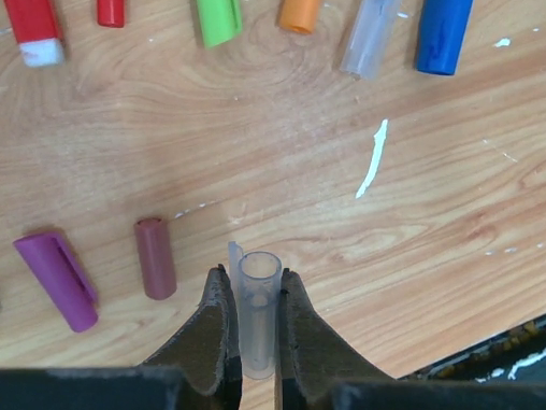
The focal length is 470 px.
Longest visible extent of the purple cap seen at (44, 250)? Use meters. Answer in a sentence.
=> Based on the photo, the length of the purple cap seen at (44, 250) is estimated at 0.041 m.
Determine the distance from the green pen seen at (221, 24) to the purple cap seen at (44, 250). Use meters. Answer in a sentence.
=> Between the green pen seen at (221, 24) and the purple cap seen at (44, 250), the distance is 0.101 m.
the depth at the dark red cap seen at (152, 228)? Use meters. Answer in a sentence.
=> The scene depth at the dark red cap seen at (152, 228) is 0.173 m.
